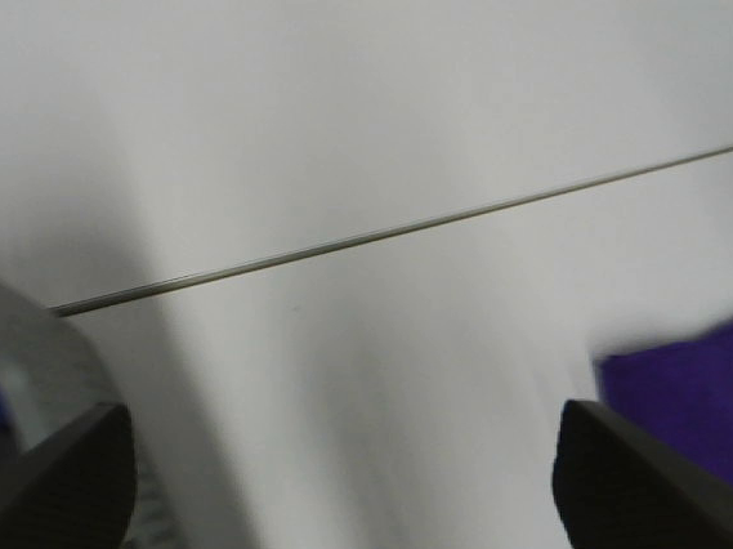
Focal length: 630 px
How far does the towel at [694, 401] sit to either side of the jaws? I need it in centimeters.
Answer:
19.3 right
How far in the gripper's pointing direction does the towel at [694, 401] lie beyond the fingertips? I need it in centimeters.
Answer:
19.9
